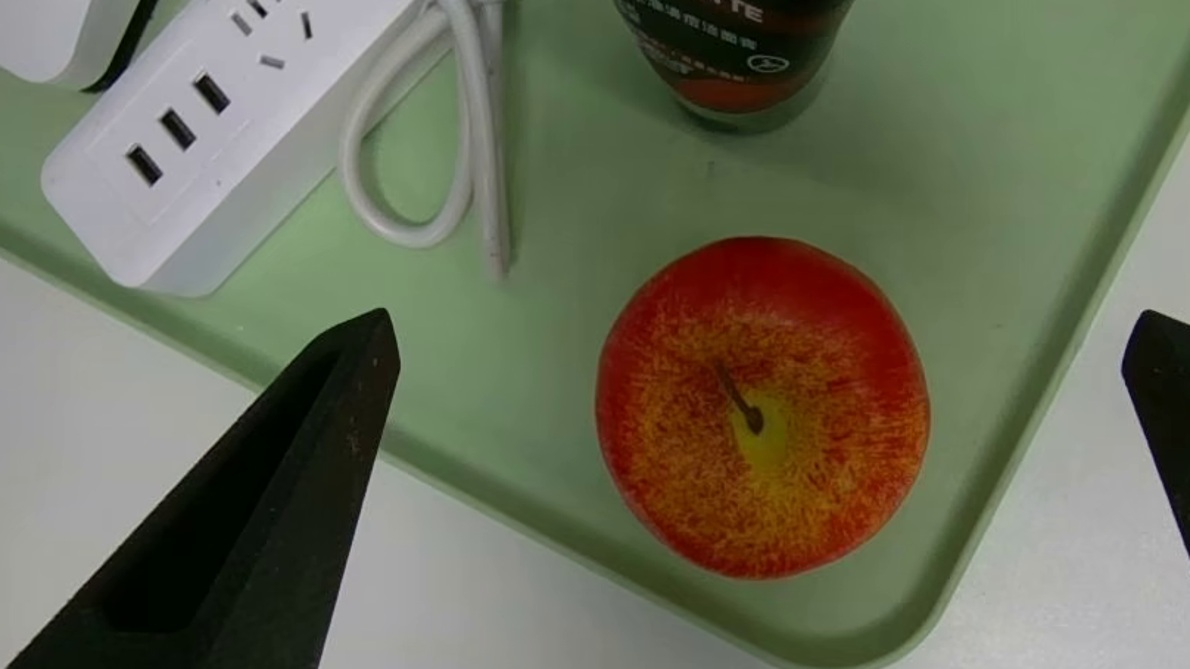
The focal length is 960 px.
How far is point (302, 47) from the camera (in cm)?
25.5
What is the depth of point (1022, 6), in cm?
25.6
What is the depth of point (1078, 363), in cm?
25.8
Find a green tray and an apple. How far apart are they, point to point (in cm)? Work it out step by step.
Green tray: at (965, 170), depth ≈ 25.9 cm
Apple: at (762, 391), depth ≈ 20.4 cm
Gap in the image plane ≈ 8.5 cm
Depth gap = 25.9 − 20.4 = 5.5 cm
Distance = √(gap in the image plane² + depth gap²) = √(8.5² + 5.5²) = 10.1 cm
